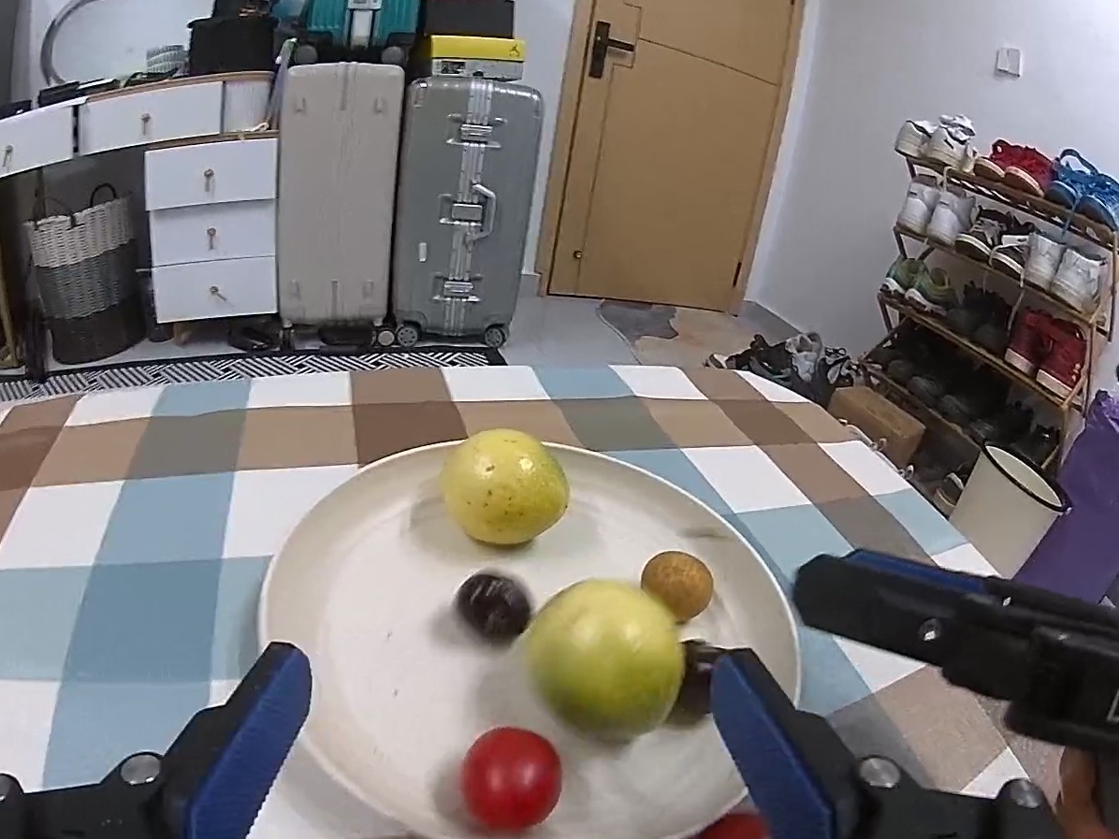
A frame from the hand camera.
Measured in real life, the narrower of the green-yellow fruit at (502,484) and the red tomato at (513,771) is the red tomato.
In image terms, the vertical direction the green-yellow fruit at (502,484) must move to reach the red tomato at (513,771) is down.
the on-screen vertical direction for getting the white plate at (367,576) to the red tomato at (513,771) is down
